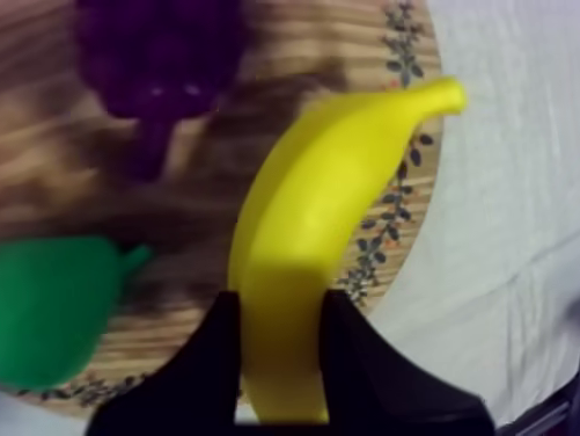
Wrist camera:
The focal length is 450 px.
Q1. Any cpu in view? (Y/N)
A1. N.

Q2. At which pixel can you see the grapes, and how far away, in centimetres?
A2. <159, 52>, 16 cm

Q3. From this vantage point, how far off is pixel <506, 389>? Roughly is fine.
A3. 31 cm.

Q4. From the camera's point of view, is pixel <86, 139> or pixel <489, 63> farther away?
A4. Pixel <489, 63>.

